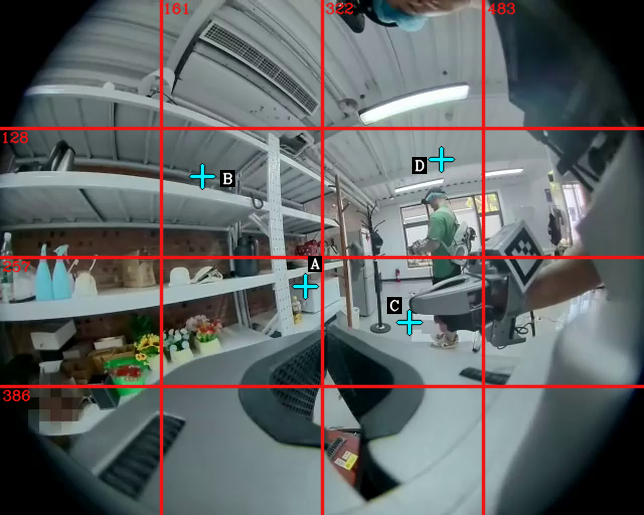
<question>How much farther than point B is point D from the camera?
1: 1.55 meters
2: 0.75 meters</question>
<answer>1</answer>
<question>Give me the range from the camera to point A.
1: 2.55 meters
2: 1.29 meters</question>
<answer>2</answer>
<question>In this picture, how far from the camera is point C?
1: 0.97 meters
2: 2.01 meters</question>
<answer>2</answer>
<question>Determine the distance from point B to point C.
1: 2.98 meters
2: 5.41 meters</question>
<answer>1</answer>
